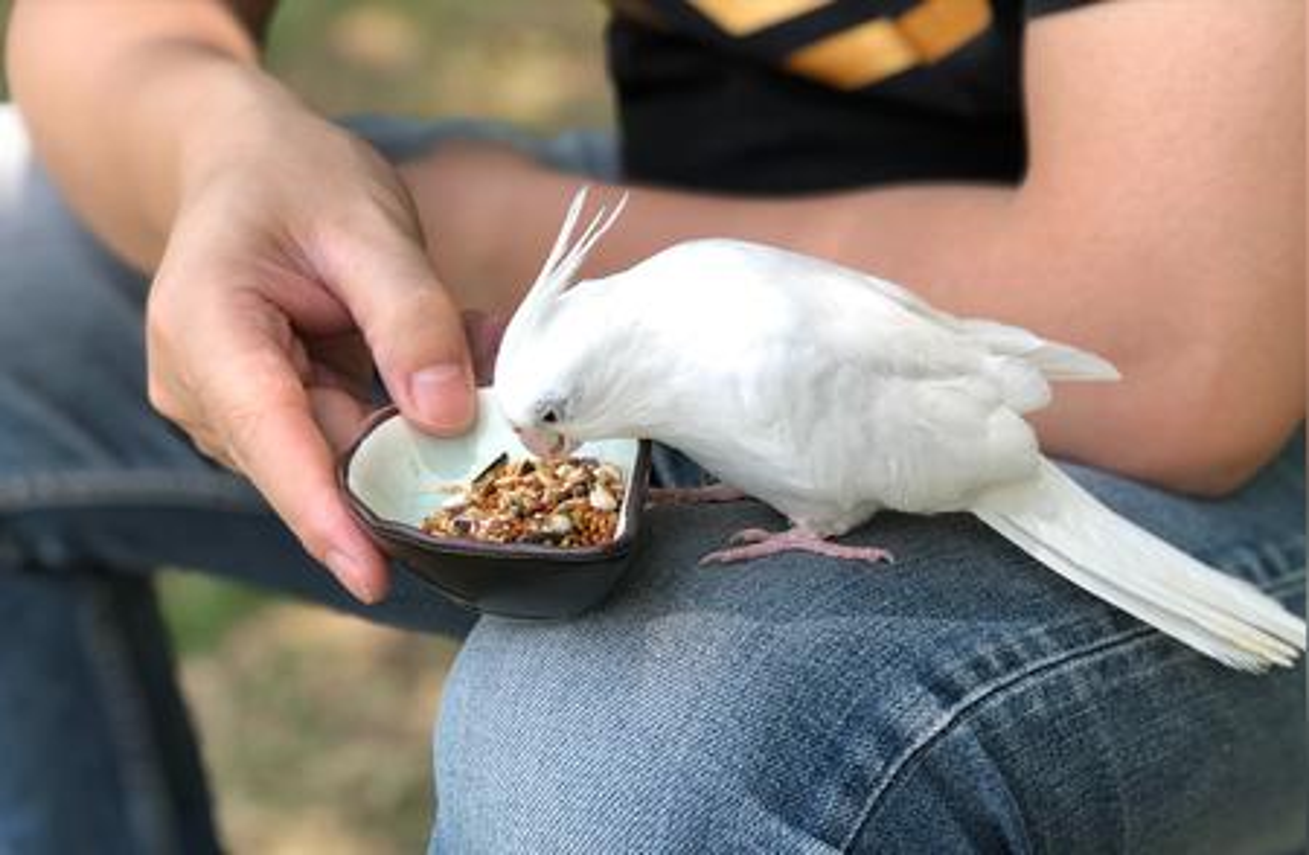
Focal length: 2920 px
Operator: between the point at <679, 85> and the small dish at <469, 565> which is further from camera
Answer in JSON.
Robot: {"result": "point at <679, 85>"}
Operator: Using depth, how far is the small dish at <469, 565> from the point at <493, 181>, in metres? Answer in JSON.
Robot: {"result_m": 0.216}
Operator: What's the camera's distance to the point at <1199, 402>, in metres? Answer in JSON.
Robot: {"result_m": 0.740}
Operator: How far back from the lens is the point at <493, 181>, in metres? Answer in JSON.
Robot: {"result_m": 0.841}
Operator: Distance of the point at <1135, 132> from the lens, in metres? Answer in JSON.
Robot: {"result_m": 0.735}
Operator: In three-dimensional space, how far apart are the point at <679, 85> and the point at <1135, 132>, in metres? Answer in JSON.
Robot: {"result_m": 0.194}
